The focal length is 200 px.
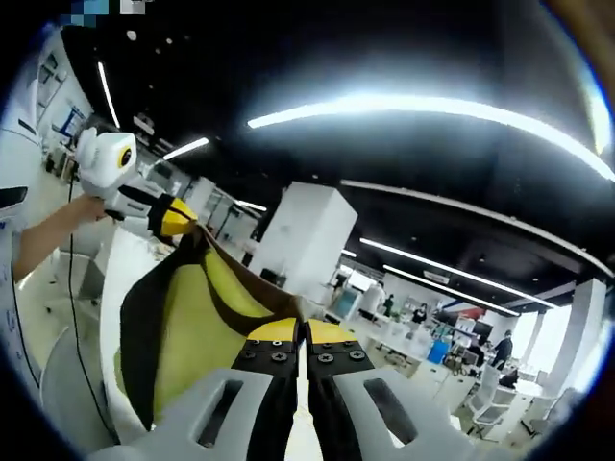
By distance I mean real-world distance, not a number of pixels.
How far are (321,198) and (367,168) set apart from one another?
3.096 feet

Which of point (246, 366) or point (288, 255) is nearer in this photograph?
point (246, 366)

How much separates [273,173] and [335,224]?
5.899ft

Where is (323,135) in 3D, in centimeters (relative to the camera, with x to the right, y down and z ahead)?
(27.2, -131.8, 257.0)

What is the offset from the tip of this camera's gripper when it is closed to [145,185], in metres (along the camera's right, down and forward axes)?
(-0.230, -0.119, 0.087)

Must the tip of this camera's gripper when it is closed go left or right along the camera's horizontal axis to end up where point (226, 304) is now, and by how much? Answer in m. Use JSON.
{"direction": "left", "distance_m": 0.080}

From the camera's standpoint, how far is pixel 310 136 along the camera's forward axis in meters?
2.695

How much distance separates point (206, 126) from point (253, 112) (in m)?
1.541

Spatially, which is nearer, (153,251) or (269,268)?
(153,251)

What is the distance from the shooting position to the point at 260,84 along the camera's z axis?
6.901 feet

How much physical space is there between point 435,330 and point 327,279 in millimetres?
3509

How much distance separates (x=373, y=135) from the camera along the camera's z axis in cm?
217.0

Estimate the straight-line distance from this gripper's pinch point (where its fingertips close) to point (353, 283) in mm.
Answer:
5412

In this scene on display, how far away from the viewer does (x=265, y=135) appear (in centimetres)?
311.4

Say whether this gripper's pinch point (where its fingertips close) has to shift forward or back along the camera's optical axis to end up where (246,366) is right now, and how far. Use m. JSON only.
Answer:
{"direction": "back", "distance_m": 0.063}

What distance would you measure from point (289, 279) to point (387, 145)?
236.4 centimetres

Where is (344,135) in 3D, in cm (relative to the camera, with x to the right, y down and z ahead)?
(52.9, -124.2, 239.1)

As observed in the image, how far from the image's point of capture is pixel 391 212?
133.45 inches

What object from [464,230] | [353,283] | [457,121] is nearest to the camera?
[457,121]

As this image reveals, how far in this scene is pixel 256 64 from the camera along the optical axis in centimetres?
178.9

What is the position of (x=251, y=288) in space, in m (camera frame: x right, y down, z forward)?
(-0.044, 0.048, 0.164)

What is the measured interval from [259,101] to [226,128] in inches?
49.80

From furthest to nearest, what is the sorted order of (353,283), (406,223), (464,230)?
(353,283) > (406,223) > (464,230)

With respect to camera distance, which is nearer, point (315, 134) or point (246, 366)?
point (246, 366)

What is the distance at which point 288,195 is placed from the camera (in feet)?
12.543

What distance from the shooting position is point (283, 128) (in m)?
2.736

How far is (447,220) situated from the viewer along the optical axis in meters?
2.617
